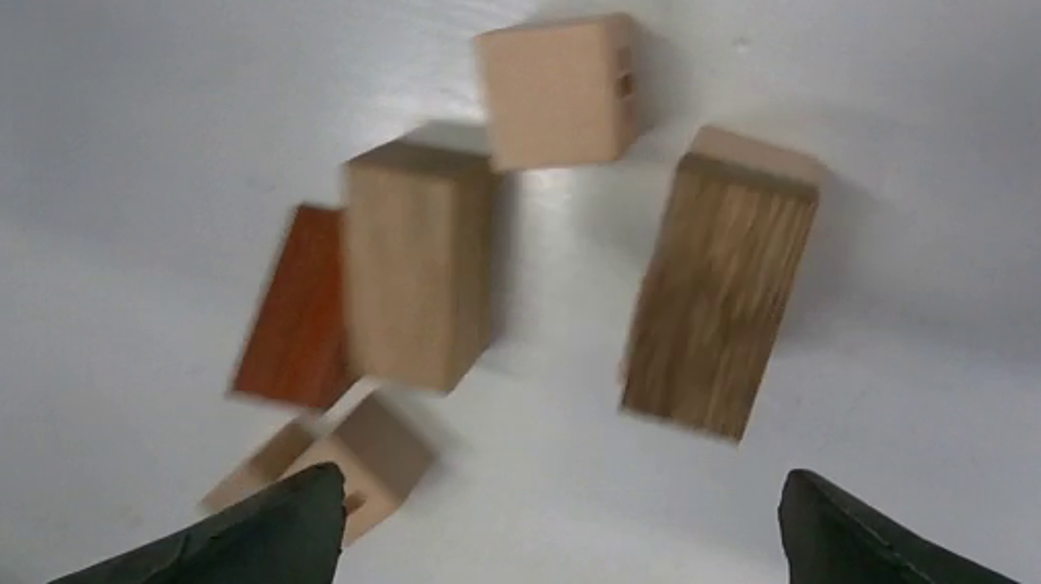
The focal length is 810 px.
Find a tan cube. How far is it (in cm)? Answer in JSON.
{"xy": [560, 81], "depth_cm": 17.3}
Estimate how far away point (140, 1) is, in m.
0.215
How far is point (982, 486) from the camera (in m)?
0.229
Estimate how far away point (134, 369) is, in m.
0.276
